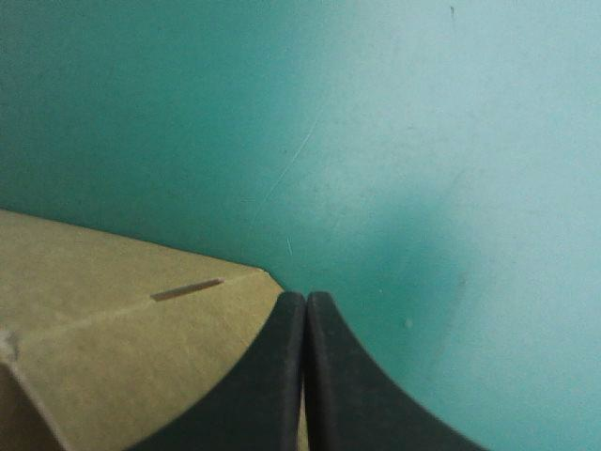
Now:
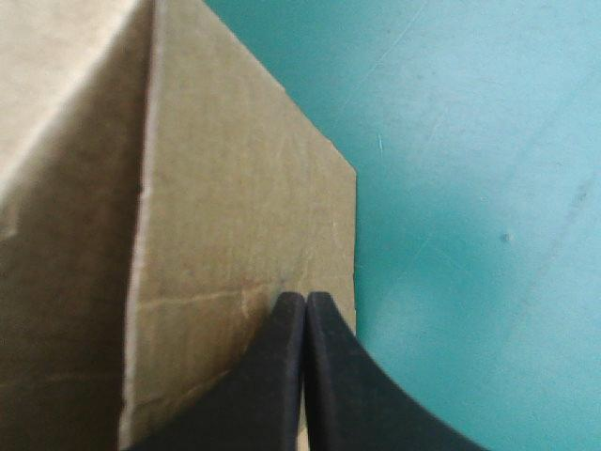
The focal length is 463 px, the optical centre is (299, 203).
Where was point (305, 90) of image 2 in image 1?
[219, 206]
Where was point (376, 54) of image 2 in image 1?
[276, 170]
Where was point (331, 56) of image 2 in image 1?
[239, 175]
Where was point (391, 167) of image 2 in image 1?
[302, 269]
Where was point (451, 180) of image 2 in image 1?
[354, 277]
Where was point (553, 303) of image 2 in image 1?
[451, 377]
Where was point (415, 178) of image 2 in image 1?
[324, 277]
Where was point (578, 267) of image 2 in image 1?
[467, 344]
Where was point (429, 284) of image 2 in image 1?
hidden
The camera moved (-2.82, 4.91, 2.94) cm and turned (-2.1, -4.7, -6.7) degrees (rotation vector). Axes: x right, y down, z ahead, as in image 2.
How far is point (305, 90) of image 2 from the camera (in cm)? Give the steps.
Same point in image 1: (219, 206)
Lens distortion: small
Without the rotation = (219, 206) rotated by (2.1, 4.7, 6.7) degrees = (259, 182)
Parallax in y = 182 - 90 = 92 px
Pixels from centre = 182 - 203 = -21 px
Depth = (focal length * move down - pixels from centre * move ahead) / parallax = (463 * 4.91 - (-21) * 2.94) / 92 = (2273.33 - (-61.74)) / 92 = 2335.07 / 92 = 25.4 cm
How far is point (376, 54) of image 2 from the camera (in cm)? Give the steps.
Same point in image 1: (276, 170)
Lens distortion: small
Without the rotation = (276, 170) rotated by (2.1, 4.7, 6.7) degrees = (319, 153)
Parallax in y = 153 - 54 = 99 px
Pixels from centre = 153 - 203 = -50 px
Depth = (focal length * move down - pixels from centre * move ahead) / parallax = (463 * 4.91 - (-50) * 2.94) / 99 = (2273.33 - (-147)) / 99 = 2420.33 / 99 = 24.4 cm
